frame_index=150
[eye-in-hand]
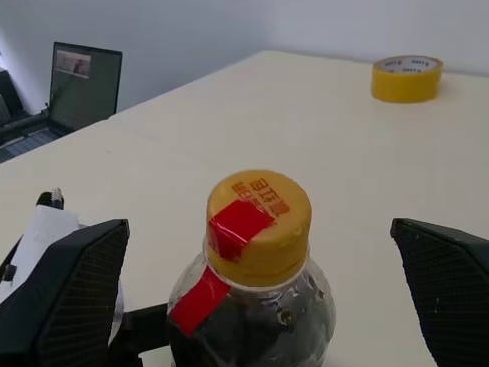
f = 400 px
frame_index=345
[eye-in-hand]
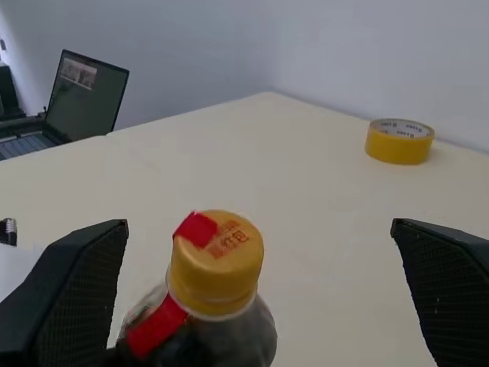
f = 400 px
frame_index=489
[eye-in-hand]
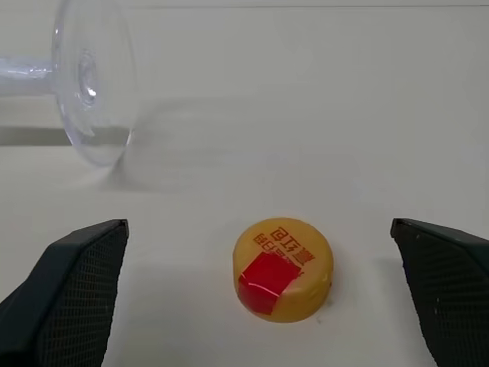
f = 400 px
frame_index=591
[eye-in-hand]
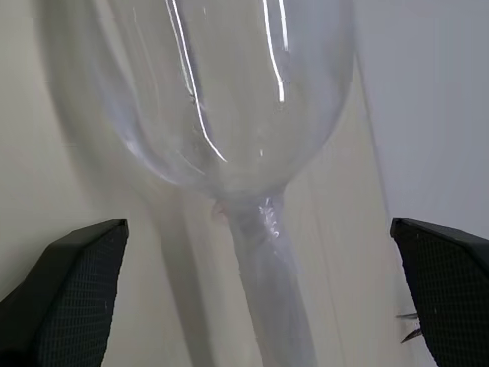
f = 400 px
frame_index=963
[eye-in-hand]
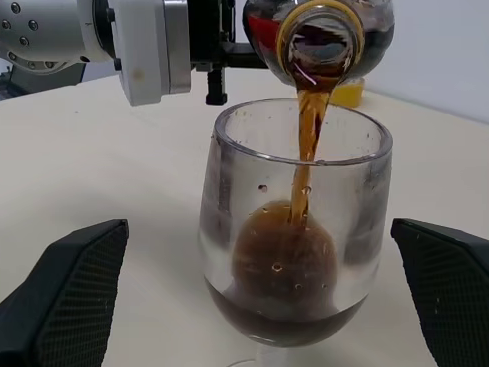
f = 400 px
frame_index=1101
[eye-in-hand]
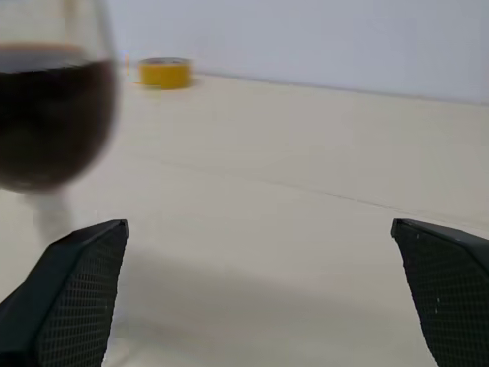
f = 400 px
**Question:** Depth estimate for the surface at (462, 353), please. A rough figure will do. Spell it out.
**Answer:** Eight centimetres

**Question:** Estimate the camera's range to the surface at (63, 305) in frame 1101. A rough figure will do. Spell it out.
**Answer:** Six centimetres

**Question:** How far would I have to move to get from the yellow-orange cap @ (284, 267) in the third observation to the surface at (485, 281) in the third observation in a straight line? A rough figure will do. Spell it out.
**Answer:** Five centimetres

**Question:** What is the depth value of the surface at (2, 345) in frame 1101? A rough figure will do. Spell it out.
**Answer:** Five centimetres

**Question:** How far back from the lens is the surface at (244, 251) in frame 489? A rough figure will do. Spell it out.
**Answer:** Eleven centimetres

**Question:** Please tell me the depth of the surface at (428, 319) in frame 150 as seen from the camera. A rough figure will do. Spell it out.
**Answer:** Nine centimetres

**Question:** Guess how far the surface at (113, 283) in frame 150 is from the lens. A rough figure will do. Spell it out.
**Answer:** Nine centimetres

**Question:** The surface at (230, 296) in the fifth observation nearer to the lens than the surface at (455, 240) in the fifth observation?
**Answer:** No

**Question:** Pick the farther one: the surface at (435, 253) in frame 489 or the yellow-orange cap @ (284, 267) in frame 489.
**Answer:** The yellow-orange cap @ (284, 267) in frame 489

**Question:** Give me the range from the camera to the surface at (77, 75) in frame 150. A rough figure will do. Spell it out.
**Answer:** One hundred centimetres

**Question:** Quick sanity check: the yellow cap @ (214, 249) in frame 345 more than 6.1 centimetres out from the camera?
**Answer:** Yes

